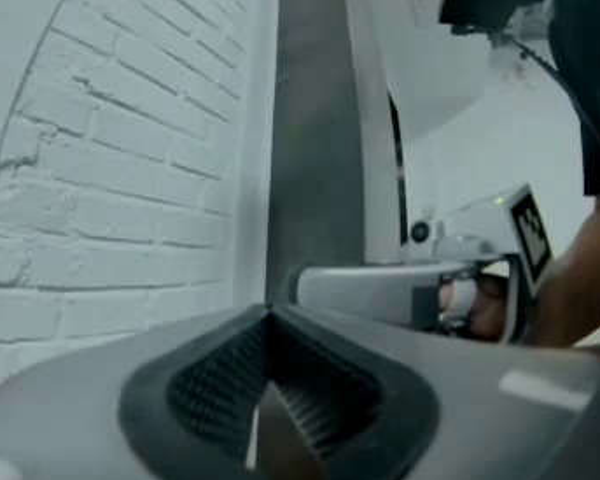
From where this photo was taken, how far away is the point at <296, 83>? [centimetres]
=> 52.1 cm
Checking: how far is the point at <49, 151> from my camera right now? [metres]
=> 0.203 m
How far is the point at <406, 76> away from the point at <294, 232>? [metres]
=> 2.529 m
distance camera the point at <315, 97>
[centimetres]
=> 49.8 cm
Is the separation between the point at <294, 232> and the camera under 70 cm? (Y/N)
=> Y
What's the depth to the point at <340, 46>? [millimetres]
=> 470 mm
